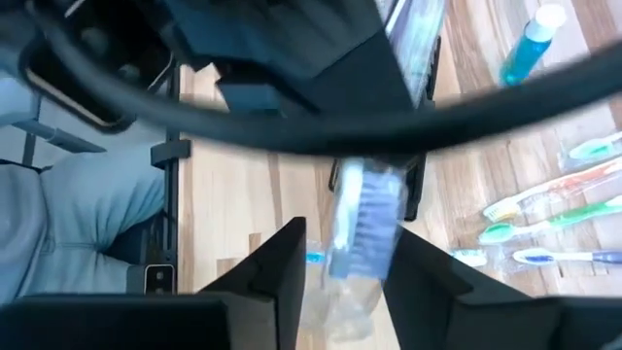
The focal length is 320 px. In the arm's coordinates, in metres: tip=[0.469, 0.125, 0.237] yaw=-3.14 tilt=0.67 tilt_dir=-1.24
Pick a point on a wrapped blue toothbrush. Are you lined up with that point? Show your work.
Wrapped blue toothbrush: at (364, 219)
Where the gripper would land if lowered straight down: (341, 230)
Gap right in the image: about 0.009 m
Gap up in the image: about 0.002 m
Image right, in the arm's axes = (cos(yaw), sin(yaw)) = (cos(-3.14), sin(-3.14)) = (-1.000, -0.002)
Image up, in the arm's axes = (-sin(yaw), cos(yaw)) = (0.002, -1.000)
Move = gap right * image right + gap up * image up = 0.009 * (-1.000, -0.002) + 0.002 * (0.002, -1.000) = (-0.009, -0.002) m
New position = tip + move = (0.469, 0.125) + (-0.009, -0.002) = (0.460, 0.123) m
Distance to move = sqrt((-0.009)^2 + (-0.002)^2) = 0.009 m
Lined up (within 0.02 m)? 0.009 < 0.02, so yes
